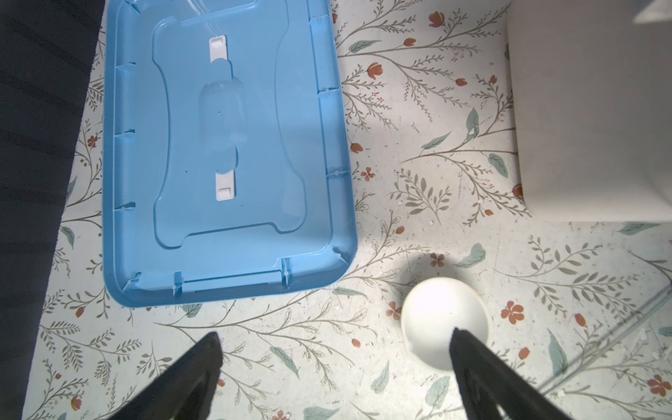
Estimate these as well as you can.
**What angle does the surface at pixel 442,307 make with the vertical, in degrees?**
85 deg

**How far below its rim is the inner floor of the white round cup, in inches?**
0.6 inches

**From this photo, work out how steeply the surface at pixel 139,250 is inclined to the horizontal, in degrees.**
1 deg

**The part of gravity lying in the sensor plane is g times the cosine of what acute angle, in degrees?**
79 deg

